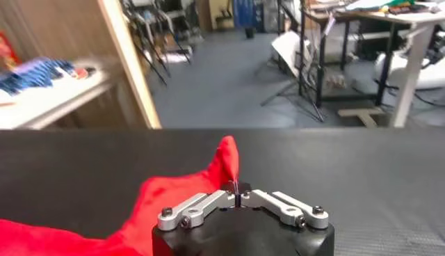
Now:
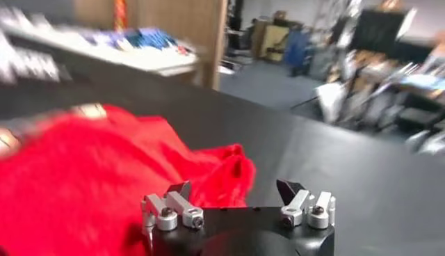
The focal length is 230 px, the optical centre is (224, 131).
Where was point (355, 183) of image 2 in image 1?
out of view
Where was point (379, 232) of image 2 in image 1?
out of view
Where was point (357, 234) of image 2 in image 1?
out of view
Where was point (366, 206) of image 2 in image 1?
out of view
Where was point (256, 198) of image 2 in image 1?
out of view
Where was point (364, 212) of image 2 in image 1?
out of view
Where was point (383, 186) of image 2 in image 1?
out of view
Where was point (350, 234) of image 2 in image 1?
out of view
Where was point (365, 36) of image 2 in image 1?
out of view
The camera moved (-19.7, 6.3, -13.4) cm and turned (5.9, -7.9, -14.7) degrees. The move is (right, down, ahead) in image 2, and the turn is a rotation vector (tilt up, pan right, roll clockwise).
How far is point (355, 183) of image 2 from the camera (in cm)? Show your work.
In image 1: out of view, so can't triangulate
Depth ≈ 31.5 cm
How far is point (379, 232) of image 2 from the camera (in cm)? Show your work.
In image 1: out of view, so can't triangulate
Depth ≈ 24.1 cm
